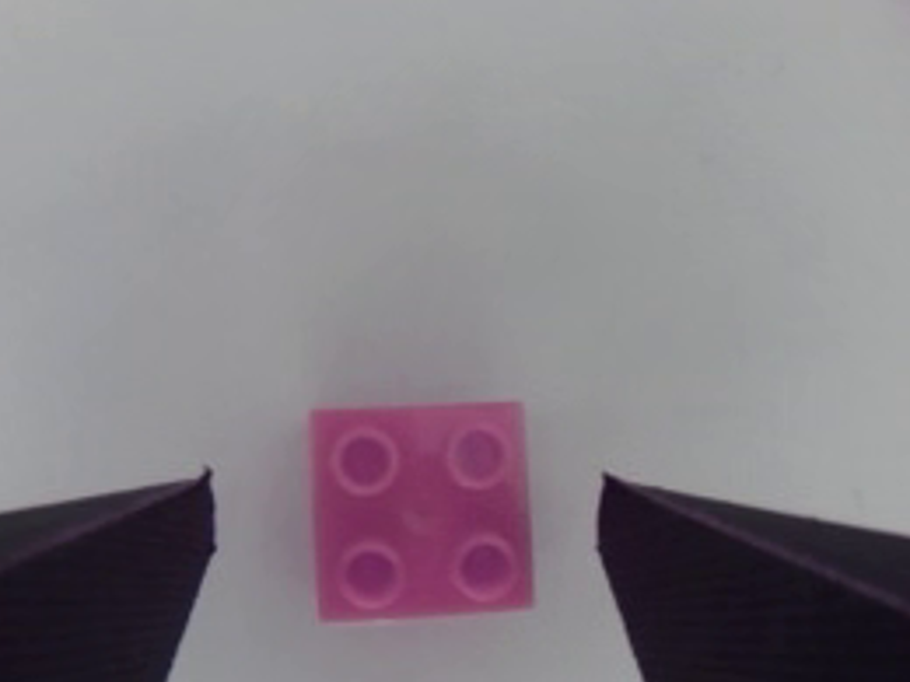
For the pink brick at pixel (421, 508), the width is 3.0 cm.
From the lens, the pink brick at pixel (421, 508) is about 11.0 cm away.
